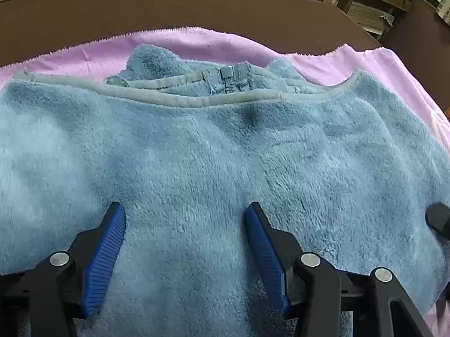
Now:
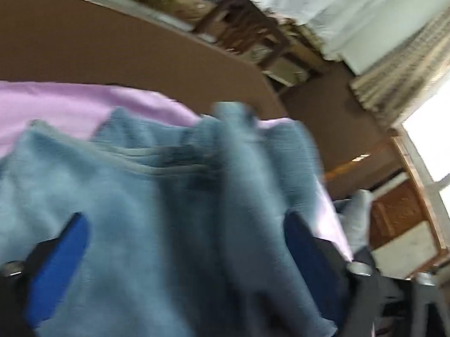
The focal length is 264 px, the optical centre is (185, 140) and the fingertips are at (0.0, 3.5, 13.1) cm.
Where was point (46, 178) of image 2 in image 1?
[26, 134]
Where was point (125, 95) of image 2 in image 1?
[155, 38]
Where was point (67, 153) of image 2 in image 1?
[49, 99]
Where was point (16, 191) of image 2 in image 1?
out of view
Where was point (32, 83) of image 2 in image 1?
[44, 57]
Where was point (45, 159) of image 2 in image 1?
[25, 112]
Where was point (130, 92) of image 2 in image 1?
[162, 34]
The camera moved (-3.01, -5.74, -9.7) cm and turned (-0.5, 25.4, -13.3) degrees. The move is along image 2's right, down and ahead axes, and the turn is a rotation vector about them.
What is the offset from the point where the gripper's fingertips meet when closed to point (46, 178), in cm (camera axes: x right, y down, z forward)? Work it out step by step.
Same point in image 1: (26, 134)
Lens distortion: large, but it has little effect on this depth
Corrected for the turn = (26, 134) rotated by (0.5, -25.4, 13.3) degrees = (-201, 53)
Disparity in x = -201 - 46 = -247 px
Pixels from centre = -201 - 185 = -386 px
Depth = (focal length * move right - pixels from centre * move ahead) / disparity = (264 * (-3.01) - (-386) * (-9.7)) / (-247) = (-794.64 - 3744.2) / (-247) = -4538.84 / (-247) = 18.4 cm
Right of the camera: about -10.8 cm
Down from the camera: about 2.9 cm
From the fingertips = (right, down, depth) - fingertips = (-10.8, 2.9, 18.4) - (0.0, 3.5, 13.1) = (-10.8, -0.6, 5.3) cm
If I closed now, would that point be between the fingertips? no
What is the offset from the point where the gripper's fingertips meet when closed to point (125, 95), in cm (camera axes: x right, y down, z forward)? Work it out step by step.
Same point in image 1: (155, 38)
Lens distortion: small
Corrected for the turn = (155, 38) rotated by (0.5, -25.4, 13.3) degrees = (53, 1)
Disparity in y = 1 - 95 = -94 px
Pixels from centre = 1 - 140 = -139 px
Depth = (focal length * move down - pixels from centre * move ahead) / disparity = (264 * (-5.74) - (-139) * (-9.7)) / (-94) = (-1515.36 - 1348.3) / (-94) = -2863.66 / (-94) = 30.5 cm
Right of the camera: about -7.1 cm
Down from the camera: about -5.4 cm
From the fingertips = (right, down, depth) - fingertips = (-7.1, -5.4, 30.5) - (0.0, 3.5, 13.1) = (-7.1, -8.9, 17.4) cm
If I closed now, would that point be between the fingertips? no
